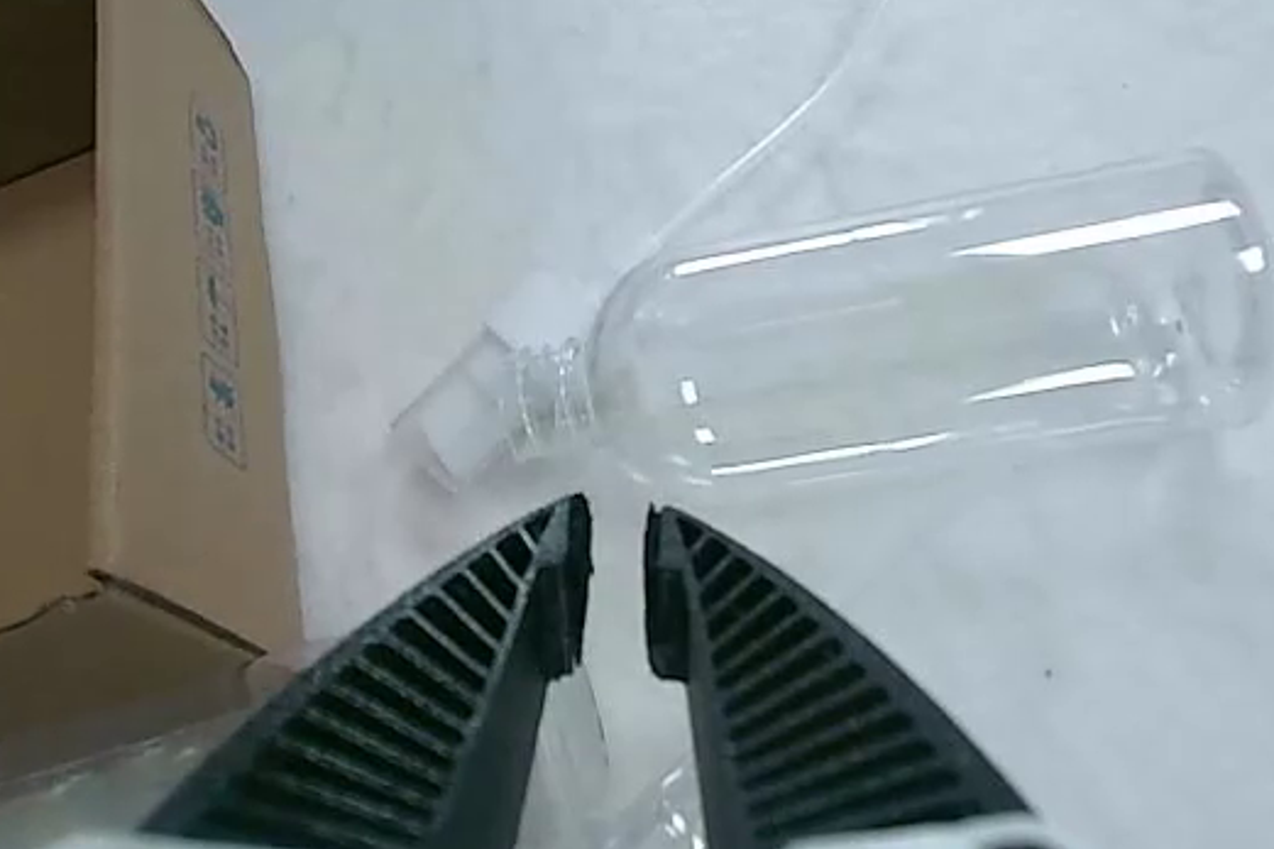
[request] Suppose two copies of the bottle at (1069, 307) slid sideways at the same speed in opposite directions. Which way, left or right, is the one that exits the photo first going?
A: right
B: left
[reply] A
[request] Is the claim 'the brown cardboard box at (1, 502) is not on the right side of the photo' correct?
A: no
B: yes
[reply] B
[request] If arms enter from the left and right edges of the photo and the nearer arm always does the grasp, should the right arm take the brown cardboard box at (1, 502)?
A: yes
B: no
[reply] B
